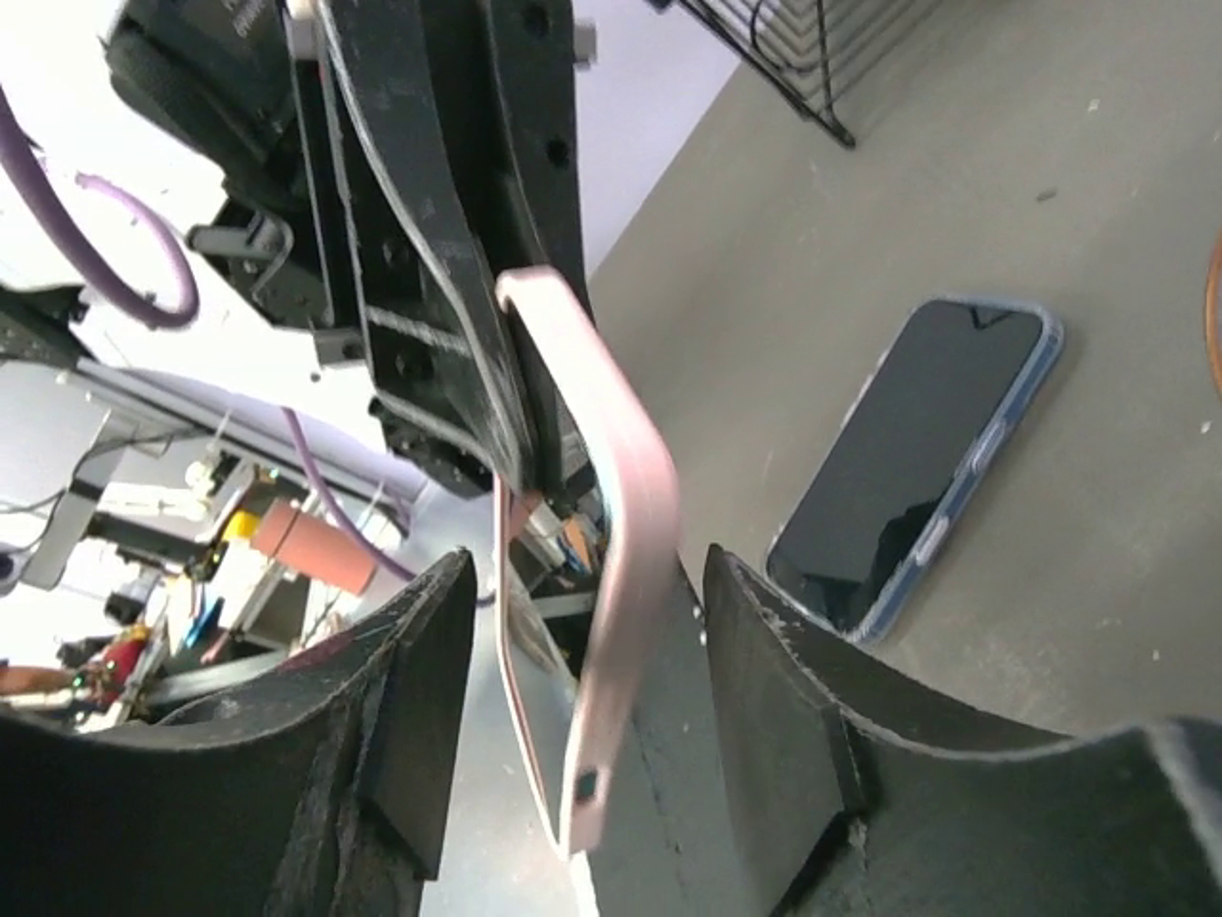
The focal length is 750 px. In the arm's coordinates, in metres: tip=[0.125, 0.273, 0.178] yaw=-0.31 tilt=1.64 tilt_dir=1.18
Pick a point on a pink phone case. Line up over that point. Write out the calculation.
Pink phone case: at (631, 457)
Going straight down, the gripper lands at: (1028, 783)
Gap right in the picture ≈ 0.037 m (measured in the arm's xy plane; from this camera angle, the point appears left of the landing spot)
Gap up in the picture ≈ -0.012 m (measured in the arm's xy plane; from this camera angle, the point appears above the landing spot)
Picture right, in the arm's axes = (cos(yaw), sin(yaw)) = (cos(-0.31), sin(-0.31)) = (0.952, -0.305)
Picture up, in the arm's axes = (-sin(yaw), cos(yaw)) = (0.305, 0.952)
Move = gap right × picture right + gap up × picture up = 0.037 × (0.952, -0.305) + (-0.012) × (0.305, 0.952) = (0.032, -0.023) m
Target = tip + move = (0.125, 0.273) + (0.032, -0.023) = (0.157, 0.250) m
Distance to move = √(0.032² + (-0.023)²) = 0.039 m
Lined up already (within 0.02 m)? 0.039 ≥ 0.02, so no
